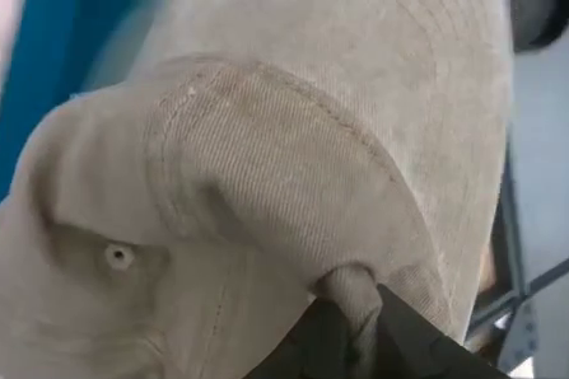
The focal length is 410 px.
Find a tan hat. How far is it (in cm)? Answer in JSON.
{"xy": [280, 191], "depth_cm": 9.4}
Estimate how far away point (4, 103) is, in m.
0.186
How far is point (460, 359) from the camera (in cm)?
6.7
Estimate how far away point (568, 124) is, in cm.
188.5
